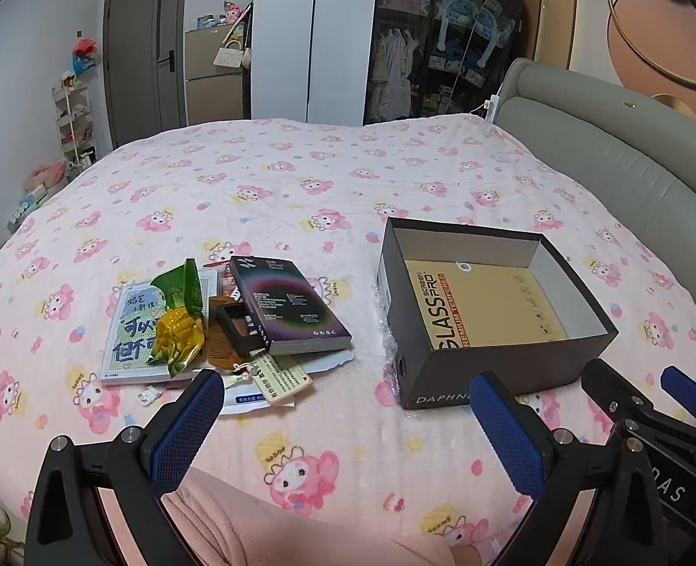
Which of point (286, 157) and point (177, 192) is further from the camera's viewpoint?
point (286, 157)

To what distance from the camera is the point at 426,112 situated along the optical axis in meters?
1.833

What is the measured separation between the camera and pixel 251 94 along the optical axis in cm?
161.2

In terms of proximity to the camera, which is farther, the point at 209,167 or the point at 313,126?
the point at 313,126

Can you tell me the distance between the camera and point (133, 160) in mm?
809

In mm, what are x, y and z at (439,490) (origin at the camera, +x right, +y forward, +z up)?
(99, 250, -220)

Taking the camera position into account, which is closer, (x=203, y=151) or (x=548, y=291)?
(x=548, y=291)

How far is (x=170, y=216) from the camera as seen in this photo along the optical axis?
540 mm

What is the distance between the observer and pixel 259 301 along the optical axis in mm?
333

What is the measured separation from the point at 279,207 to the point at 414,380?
1.495 feet

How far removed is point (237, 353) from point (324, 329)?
0.335ft

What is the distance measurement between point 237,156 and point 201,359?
2.384ft

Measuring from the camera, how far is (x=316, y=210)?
60.2 cm

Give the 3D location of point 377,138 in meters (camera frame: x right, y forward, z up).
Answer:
(0.116, 1.073, 0.566)

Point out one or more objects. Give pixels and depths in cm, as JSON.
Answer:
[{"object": "white printed card", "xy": [135, 340], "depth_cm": 31.0}, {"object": "dark product box", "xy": [293, 306], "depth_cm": 35.7}, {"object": "black open box", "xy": [506, 369], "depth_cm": 27.7}, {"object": "brown comb", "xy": [220, 345], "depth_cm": 31.2}, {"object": "yellow-green wrapped snack", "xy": [179, 330], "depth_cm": 28.3}, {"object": "flat tan screen-protector pack", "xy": [487, 306], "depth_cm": 40.9}]

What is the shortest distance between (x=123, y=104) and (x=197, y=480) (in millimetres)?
3009

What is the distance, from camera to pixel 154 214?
54.2 centimetres

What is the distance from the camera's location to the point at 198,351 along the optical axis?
309mm
